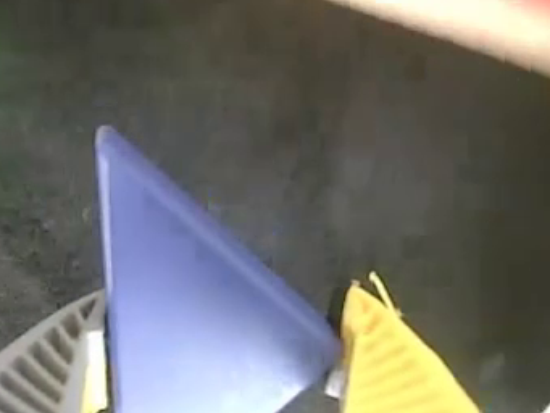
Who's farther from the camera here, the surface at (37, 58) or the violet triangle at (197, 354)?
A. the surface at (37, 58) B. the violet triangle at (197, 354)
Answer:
A
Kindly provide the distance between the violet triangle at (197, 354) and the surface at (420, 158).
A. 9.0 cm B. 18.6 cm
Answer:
A
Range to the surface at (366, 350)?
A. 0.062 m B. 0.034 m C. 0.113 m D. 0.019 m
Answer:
C
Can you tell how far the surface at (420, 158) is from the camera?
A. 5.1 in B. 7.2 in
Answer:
B
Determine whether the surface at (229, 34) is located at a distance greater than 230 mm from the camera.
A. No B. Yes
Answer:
A
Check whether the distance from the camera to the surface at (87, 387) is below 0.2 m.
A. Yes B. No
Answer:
A
